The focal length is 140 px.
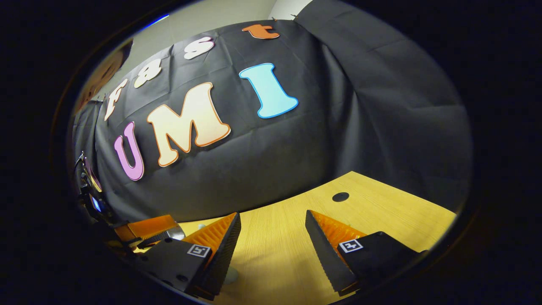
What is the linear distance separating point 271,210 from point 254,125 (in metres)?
0.350

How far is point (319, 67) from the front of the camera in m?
0.463

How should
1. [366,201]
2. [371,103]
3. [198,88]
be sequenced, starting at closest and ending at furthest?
[366,201] < [371,103] < [198,88]

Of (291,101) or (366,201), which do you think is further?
(291,101)

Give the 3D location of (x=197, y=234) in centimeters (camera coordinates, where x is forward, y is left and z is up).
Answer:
(8.5, 6.4, -7.7)

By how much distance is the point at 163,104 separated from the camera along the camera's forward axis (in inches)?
17.32

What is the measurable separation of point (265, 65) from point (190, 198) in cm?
74.8

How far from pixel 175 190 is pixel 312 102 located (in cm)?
71.7

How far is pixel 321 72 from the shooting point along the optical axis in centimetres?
46.5

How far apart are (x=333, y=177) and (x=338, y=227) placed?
1.492 ft

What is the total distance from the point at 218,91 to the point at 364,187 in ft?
2.181

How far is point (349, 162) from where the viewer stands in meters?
0.495

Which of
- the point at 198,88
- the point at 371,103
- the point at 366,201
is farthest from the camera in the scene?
the point at 198,88

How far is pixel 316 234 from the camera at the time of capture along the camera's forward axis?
9.7 cm

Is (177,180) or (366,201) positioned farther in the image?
(177,180)

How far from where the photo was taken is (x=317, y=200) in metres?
0.372

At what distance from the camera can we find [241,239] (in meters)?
0.311

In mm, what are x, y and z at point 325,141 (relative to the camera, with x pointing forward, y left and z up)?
(494, -211, 64)

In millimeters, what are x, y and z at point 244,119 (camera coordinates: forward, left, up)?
(493, 103, 158)

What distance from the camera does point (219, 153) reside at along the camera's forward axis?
48.9 cm

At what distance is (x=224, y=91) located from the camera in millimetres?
487

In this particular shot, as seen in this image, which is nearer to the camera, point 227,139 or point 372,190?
point 372,190

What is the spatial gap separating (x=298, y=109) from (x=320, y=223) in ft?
1.530
